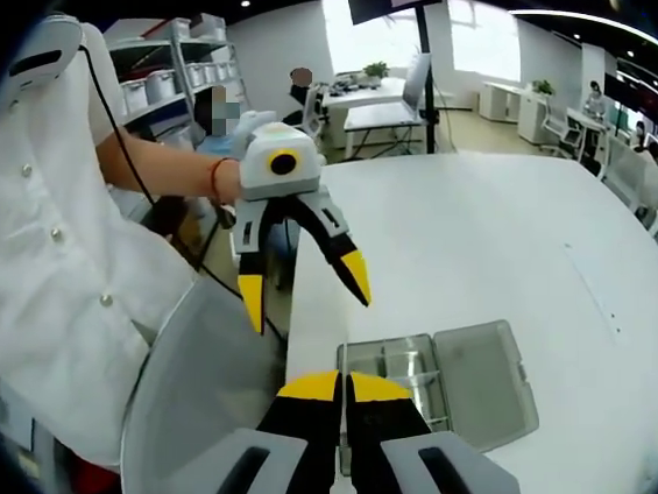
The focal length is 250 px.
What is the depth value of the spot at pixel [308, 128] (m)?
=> 2.124 meters
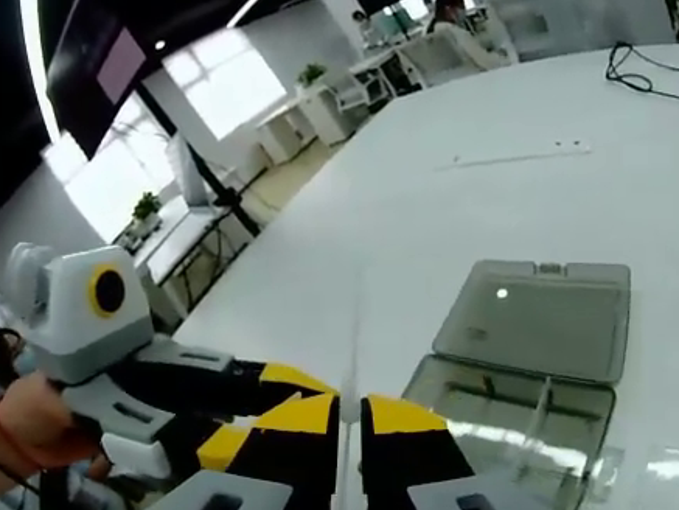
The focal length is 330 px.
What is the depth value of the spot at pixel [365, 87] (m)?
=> 3.215 meters
